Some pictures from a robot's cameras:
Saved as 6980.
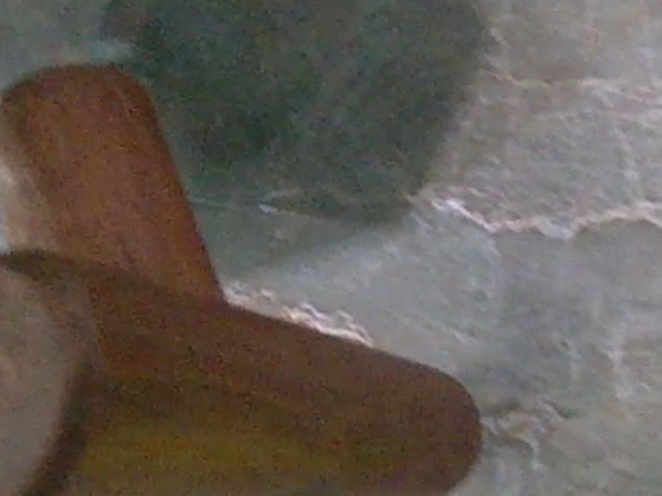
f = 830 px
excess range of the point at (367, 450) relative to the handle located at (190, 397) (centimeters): 2.5
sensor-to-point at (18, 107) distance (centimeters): 7.6
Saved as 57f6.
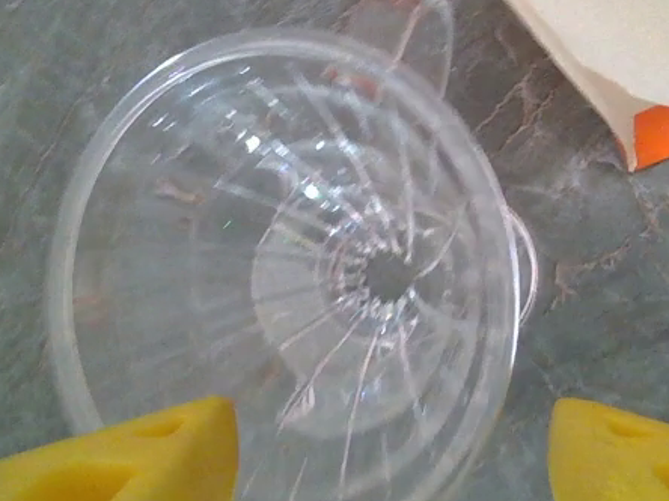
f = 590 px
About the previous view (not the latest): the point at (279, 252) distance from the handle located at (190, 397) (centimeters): 9.5
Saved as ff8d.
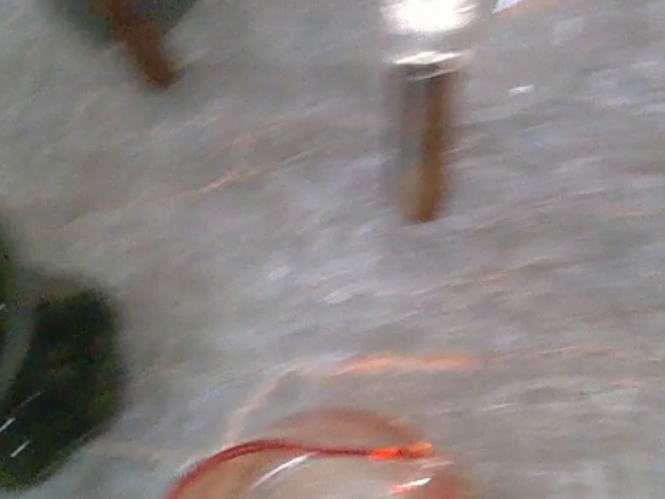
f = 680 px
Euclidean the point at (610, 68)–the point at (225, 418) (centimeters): 22.1
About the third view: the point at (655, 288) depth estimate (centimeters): 25.5
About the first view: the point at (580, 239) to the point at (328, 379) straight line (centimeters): 6.4
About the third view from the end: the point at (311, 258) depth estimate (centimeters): 15.2
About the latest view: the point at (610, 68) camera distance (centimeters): 29.0
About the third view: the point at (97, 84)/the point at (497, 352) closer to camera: point at (497, 352)
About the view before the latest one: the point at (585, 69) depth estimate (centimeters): 11.7
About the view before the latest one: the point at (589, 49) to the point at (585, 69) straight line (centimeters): 1.1
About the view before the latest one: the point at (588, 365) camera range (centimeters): 16.7
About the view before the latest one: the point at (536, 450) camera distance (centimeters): 17.4
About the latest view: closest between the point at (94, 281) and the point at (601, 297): point at (601, 297)
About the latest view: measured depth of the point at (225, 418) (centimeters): 27.5
